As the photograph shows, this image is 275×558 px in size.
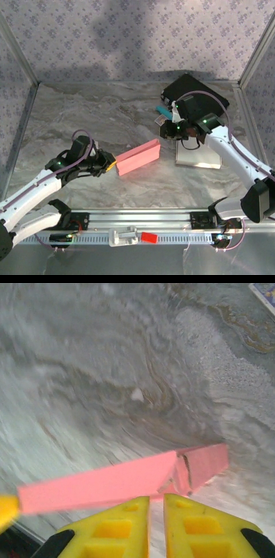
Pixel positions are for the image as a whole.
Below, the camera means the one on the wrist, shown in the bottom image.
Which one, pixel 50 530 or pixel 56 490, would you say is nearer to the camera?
pixel 56 490

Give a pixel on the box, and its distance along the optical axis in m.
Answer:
[114, 483], 0.171 m

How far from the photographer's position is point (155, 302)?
1.009ft

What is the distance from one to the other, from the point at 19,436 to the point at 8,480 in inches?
4.05

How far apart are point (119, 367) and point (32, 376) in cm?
21.2

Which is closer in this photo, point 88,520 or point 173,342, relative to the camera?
point 88,520

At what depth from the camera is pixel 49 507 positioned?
0.219 metres

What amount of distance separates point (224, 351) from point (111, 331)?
18.0cm

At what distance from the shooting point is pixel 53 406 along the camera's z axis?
0.420 m

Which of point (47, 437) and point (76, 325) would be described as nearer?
point (76, 325)

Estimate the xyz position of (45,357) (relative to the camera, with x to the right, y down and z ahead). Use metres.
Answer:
(-0.172, -0.119, 0.432)

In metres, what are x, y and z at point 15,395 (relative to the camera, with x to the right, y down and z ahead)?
(-0.252, -0.053, 0.483)

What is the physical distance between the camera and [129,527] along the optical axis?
69 millimetres

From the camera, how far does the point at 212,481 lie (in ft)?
0.861

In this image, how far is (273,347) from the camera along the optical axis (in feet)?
0.750

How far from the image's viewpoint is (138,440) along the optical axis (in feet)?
1.049

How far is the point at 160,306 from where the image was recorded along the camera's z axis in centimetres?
30.3

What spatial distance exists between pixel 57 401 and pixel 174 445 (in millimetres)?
238
